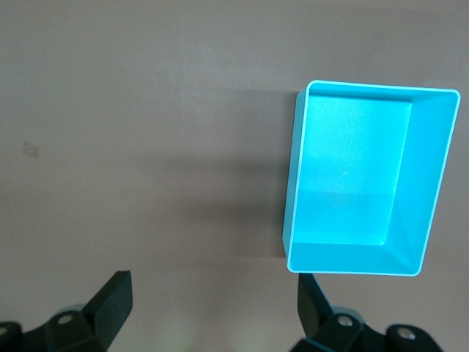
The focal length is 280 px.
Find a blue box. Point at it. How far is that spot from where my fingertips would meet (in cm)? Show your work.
Where the fingertips would meet: at (217, 280), depth ≈ 16.4 cm
Blue box: at (370, 144), depth ≈ 52.7 cm
Forward = object depth − fingertip depth = 52.7 − 16.4 = 36.3 cm
Right of the fingertips ≈ 26.1 cm
Down from the fingertips ≈ -12.0 cm
Straight-line distance = √(forward² + right² + down²) = √(36.3² + 26.1² + (-12.0)²) = 46.3 cm
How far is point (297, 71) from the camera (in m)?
0.506
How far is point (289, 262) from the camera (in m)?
0.446
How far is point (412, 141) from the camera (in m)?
0.504
